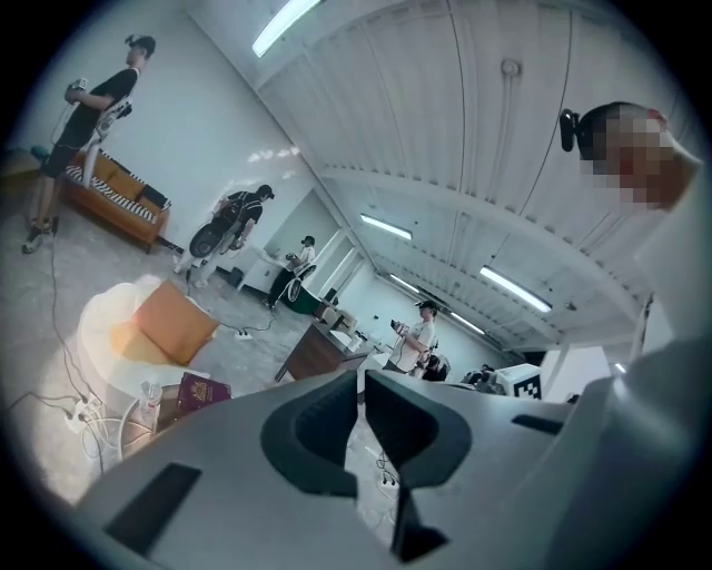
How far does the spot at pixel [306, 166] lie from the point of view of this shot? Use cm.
302.7 cm
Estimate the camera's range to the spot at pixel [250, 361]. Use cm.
153.3 cm
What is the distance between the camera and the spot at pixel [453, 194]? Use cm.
177.4 cm
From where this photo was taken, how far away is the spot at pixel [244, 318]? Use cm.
213.9 cm
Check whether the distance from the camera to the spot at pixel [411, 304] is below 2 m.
no
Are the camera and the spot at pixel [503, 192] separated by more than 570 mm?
yes
